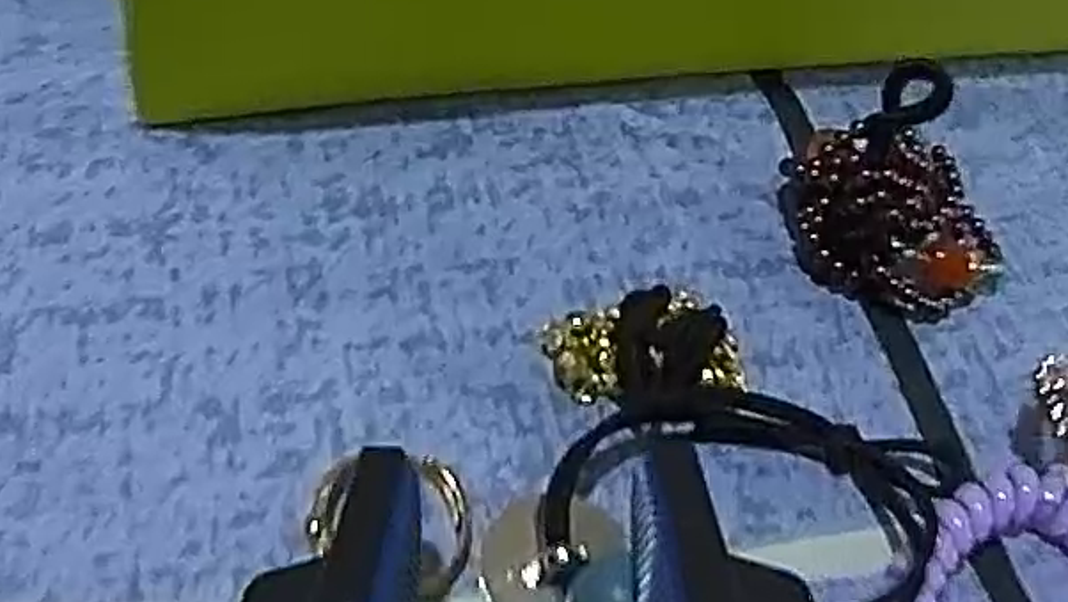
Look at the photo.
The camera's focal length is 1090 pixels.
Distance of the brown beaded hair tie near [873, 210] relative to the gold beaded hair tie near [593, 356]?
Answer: 53 mm
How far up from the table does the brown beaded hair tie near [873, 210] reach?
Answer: 18 mm
